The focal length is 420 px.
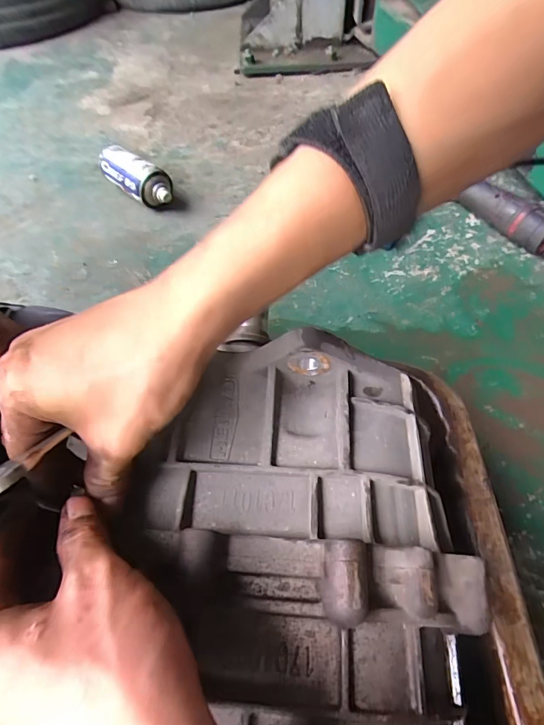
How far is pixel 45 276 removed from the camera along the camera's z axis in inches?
24.44

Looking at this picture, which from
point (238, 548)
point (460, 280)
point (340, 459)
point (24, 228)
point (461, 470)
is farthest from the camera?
point (24, 228)

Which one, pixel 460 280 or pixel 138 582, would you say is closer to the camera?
pixel 138 582

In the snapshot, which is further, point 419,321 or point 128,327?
point 419,321

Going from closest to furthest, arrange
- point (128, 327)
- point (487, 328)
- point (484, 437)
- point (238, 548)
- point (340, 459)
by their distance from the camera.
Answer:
point (128, 327) < point (238, 548) < point (340, 459) < point (484, 437) < point (487, 328)

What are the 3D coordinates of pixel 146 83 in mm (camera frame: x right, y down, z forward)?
(-304, -676, 1006)

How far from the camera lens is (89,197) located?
29.23 inches

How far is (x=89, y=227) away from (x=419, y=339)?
553mm

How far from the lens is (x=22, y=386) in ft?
0.550

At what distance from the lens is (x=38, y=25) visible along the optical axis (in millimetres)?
1263

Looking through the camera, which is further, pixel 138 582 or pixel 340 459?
pixel 340 459

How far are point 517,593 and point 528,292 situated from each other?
0.432 metres

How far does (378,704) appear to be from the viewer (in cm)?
18.2

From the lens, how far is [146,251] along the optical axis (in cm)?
63.3

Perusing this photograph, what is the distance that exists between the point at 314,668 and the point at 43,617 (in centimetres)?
12.0

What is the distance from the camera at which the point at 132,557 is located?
202 millimetres

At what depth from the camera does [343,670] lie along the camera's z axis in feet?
0.599

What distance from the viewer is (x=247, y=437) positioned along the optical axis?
9.63 inches

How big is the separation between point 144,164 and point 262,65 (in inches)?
21.88

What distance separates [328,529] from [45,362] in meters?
0.156

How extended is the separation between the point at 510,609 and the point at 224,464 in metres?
0.194

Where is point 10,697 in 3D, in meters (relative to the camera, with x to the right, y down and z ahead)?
(-0.081, 0.104, 0.128)

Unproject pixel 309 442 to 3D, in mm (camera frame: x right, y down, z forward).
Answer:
(22, 47, 242)
